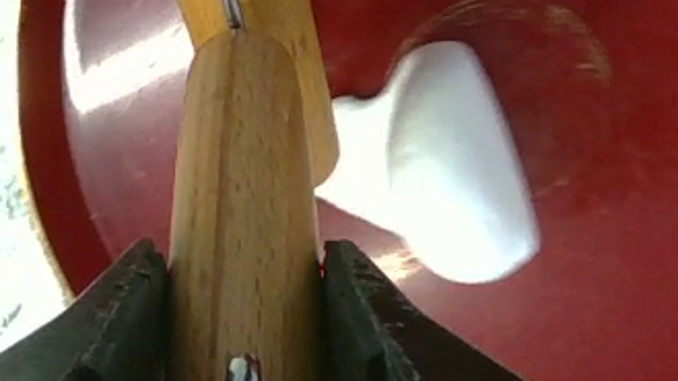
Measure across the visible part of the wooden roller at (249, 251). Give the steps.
Actual size ~ 2.3 cm
Edges: (170, 251), (316, 251)
Size in the image = 316 - 170 = 146 px
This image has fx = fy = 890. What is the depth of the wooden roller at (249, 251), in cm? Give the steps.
Distance from the camera = focal length * actual size / size in the image = 890 * 2.3 / 146 = 14.0 cm
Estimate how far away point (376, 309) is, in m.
0.106
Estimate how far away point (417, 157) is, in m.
0.246
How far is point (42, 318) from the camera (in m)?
0.329
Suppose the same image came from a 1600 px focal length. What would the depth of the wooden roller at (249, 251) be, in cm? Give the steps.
Distance from the camera = focal length * actual size / size in the image = 1600 * 2.3 / 146 = 25.2 cm
